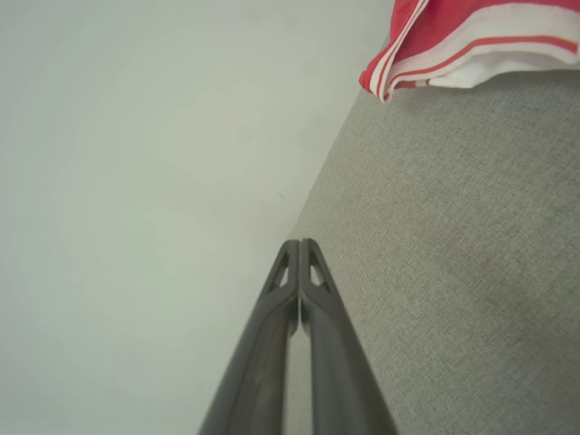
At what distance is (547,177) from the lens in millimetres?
146

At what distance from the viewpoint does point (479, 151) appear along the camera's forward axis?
0.639ft

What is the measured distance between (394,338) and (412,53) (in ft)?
0.68

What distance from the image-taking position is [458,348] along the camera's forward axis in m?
0.16

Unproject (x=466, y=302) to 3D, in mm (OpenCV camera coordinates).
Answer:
(104, 50, 164)

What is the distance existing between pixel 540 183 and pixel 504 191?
0.064 ft

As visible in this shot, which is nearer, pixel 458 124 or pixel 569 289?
pixel 569 289

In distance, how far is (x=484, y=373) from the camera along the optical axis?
0.463 feet

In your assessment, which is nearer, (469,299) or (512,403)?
(512,403)

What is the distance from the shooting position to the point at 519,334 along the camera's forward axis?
0.13 metres

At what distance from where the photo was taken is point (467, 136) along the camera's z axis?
8.26 inches

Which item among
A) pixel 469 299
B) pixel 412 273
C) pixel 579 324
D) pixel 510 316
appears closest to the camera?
pixel 579 324

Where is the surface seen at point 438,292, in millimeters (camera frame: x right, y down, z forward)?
(97, 48, 184)

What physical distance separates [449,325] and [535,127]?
0.13 metres

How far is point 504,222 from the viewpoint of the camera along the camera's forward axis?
0.16 meters

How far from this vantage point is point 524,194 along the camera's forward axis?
15.5 cm

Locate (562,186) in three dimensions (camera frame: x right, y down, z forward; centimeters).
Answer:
(13.6, -1.6, 13.8)

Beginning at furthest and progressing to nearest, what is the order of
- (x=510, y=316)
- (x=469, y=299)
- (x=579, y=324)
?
(x=469, y=299)
(x=510, y=316)
(x=579, y=324)

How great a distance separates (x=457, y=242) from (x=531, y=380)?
8.7 centimetres

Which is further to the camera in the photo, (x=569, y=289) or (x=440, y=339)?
(x=440, y=339)

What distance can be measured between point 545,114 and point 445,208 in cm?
7.7

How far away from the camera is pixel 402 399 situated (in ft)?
0.59
